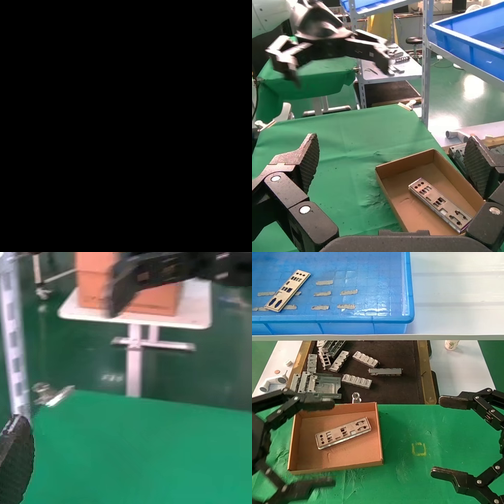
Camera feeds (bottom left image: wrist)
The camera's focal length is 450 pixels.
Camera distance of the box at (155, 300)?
Its depth is about 1516 millimetres.
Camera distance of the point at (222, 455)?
Its depth is about 711 millimetres.
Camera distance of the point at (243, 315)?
Its depth is about 3299 millimetres.
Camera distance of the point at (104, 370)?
Its depth is about 2526 millimetres.
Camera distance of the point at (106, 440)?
Its depth is about 736 millimetres.
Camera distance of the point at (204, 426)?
Its depth is about 781 millimetres.
